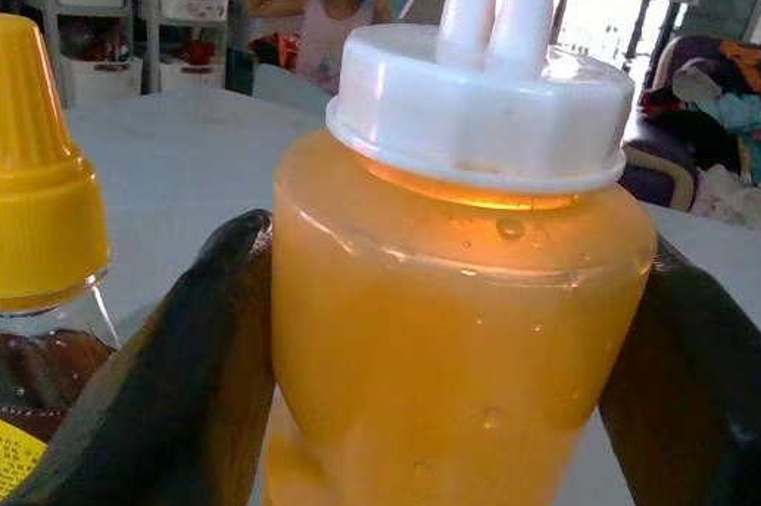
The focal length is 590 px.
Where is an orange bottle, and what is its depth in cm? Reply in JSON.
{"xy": [457, 350], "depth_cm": 6.4}
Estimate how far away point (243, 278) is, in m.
0.072
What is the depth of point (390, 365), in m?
0.066
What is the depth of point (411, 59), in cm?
6.0
